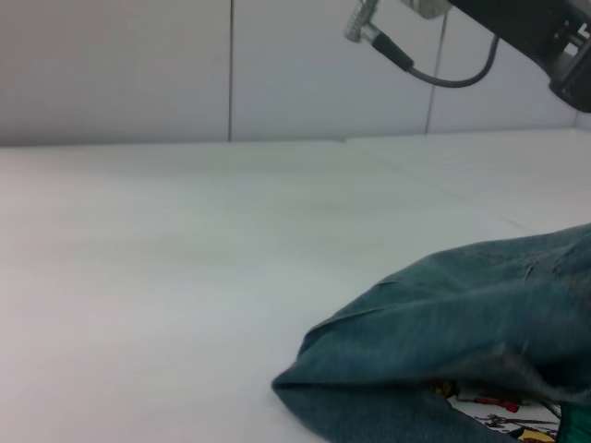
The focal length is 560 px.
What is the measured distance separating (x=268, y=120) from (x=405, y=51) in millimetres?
268

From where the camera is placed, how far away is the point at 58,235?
514 mm

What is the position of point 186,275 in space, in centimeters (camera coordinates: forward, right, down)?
(45.8, -9.5, 4.3)

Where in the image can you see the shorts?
[461,323]

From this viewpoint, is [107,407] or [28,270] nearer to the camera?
[107,407]

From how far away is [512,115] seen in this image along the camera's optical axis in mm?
1153

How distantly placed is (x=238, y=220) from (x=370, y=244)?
0.460 feet

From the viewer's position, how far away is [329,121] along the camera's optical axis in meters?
0.950

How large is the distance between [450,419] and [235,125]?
66.1 cm

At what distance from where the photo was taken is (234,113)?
87.4cm

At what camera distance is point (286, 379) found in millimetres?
324

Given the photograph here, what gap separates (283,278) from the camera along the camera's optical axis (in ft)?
1.524

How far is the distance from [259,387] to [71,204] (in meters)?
0.360

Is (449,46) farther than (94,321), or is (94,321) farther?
(449,46)

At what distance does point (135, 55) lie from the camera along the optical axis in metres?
0.782

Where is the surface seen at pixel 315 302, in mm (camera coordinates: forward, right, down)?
(431, 11, 61)

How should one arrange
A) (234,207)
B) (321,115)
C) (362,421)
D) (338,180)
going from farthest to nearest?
(321,115) → (338,180) → (234,207) → (362,421)

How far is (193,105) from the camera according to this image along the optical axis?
84.5cm
